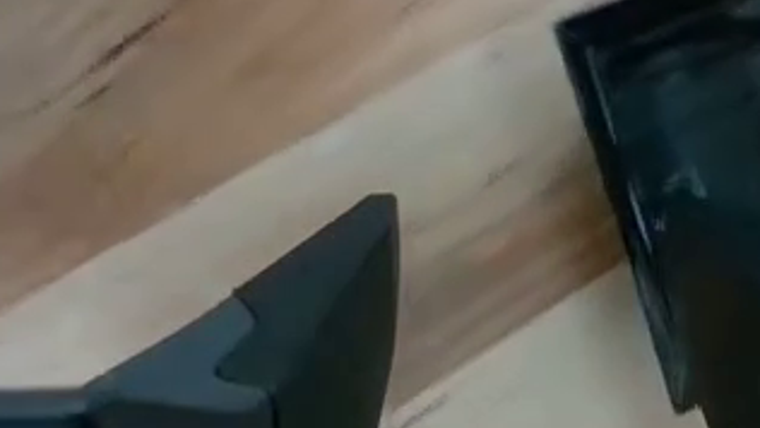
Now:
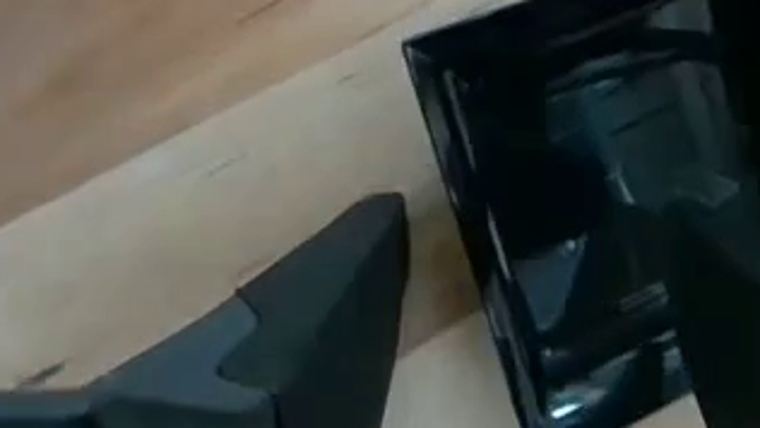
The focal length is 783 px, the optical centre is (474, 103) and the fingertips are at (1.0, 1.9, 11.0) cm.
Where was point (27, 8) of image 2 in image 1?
[226, 4]
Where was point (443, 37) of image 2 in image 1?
[589, 17]
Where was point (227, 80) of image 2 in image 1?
[394, 62]
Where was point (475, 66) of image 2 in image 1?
[617, 41]
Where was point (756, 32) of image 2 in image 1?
out of view
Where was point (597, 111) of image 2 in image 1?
[720, 85]
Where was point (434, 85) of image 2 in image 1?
[576, 62]
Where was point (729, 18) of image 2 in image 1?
out of view
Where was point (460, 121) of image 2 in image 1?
[601, 95]
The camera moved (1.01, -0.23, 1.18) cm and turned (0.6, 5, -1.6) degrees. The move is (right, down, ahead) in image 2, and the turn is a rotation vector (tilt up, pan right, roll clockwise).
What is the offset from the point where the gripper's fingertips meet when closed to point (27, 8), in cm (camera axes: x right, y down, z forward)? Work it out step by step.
Match in image 1: (226, 4)
Lens distortion: small
With the camera's turn undone = (226, 4) rotated by (-0.6, -5, 1.6) degrees = (152, 1)
Shift in x = 152 - 27 = 125 px
Pixels from centre = 152 - 474 = -322 px
Depth = (focal length * move right - pixels from centre * move ahead) / shift = (783 * 1.01 - (-322) * 1.18) / 125 = (790.83 - (-379.96)) / 125 = 1170.79 / 125 = 9.4 cm
Right of the camera = (x - centre x) * depth / focal length = (27 - 474) * 9.4 / 783 = -5.4 cm
Down from the camera = (y - centre y) * depth / focal length = (8 - 103) * 9.4 / 783 = -1.1 cm
Offset = (right, down, depth) - fingertips = (-5.4, -1.1, 9.4) - (1.0, 1.9, 11.0) = (-6.4, -3.0, -1.6) cm
Between the fingers? no
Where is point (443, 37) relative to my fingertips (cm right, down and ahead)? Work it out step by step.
Match in image 1: (589, 17)
Lens distortion: small
With the camera's turn undone = (589, 17) rotated by (-0.6, -5, 1.6) degrees = (522, 28)
Shift in x = 522 - 443 = 79 px
Pixels from centre = 522 - 474 = 48 px
Depth = (focal length * move right - pixels from centre * move ahead) / shift = (783 * 1.01 - 48 * 1.18) / 79 = (790.83 - 56.64) / 79 = 734.19 / 79 = 9.3 cm
Right of the camera = (x - centre x) * depth / focal length = (443 - 474) * 9.3 / 783 = -0.4 cm
Down from the camera = (y - centre y) * depth / focal length = (37 - 103) * 9.3 / 783 = -0.8 cm
Offset = (right, down, depth) - fingertips = (-0.4, -0.8, 9.3) - (1.0, 1.9, 11.0) = (-1.4, -2.7, -1.7) cm
Between the fingers? no
